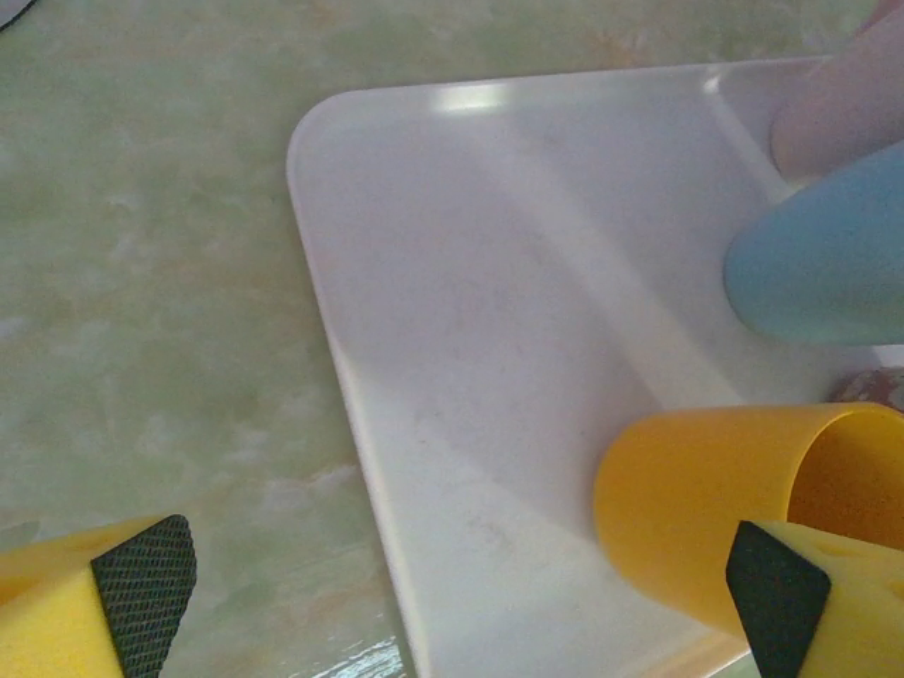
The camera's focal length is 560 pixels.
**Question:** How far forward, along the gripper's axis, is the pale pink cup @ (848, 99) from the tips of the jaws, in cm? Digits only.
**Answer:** 21

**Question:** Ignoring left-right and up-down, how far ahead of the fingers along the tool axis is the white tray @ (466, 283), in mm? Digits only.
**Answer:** 146

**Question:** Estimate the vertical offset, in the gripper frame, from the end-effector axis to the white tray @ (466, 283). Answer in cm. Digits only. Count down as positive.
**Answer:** 2

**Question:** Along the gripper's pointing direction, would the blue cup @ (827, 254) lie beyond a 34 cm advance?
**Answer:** No

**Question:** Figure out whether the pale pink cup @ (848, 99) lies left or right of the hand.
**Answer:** right

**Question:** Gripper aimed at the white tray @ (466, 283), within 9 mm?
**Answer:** No

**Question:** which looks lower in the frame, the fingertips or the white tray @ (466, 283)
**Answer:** The fingertips

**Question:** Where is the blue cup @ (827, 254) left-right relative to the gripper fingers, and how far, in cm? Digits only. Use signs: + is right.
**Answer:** 15

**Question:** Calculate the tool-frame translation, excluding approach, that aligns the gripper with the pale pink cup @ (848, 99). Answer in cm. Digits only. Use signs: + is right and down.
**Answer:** 18, -4

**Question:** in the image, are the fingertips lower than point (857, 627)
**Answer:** No

